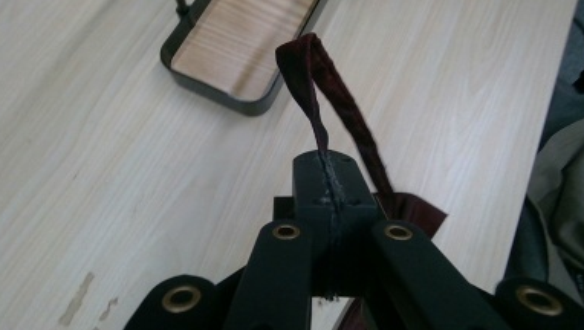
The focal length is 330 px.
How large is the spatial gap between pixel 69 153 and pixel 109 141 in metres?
0.033

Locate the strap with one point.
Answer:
(327, 89)

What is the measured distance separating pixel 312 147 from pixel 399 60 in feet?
0.394

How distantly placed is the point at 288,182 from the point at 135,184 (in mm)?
124

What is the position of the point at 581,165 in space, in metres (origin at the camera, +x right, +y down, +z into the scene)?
(0.310, 0.001, 0.352)

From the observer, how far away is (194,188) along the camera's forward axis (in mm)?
270

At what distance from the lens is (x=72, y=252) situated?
253 millimetres

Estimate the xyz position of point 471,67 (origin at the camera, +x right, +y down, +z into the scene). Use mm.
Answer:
(170, -92, 310)

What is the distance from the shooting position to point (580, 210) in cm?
33.5

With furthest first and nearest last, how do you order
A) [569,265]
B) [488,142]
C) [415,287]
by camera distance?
[569,265], [488,142], [415,287]

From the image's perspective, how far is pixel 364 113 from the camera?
29.3 centimetres

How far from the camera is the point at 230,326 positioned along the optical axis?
50 millimetres

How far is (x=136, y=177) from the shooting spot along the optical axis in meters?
0.270

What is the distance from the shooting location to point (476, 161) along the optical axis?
28.6cm

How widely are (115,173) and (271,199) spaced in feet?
0.423

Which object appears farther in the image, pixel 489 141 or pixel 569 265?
pixel 569 265

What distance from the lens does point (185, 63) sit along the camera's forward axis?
287 millimetres

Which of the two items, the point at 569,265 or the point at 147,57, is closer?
the point at 147,57
